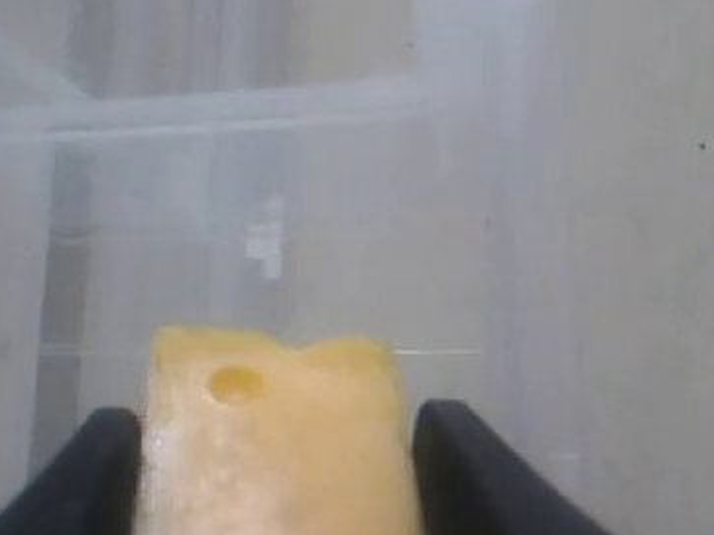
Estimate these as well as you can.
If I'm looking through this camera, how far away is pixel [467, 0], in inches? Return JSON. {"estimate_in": 14.9}
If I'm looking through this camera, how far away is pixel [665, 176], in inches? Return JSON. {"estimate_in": 13.7}
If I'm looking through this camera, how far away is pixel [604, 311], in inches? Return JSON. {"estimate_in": 13.5}
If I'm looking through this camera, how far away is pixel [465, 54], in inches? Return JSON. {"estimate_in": 14.8}
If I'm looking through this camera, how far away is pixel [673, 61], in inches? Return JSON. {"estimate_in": 14.0}
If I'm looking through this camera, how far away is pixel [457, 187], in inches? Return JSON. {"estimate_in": 14.3}
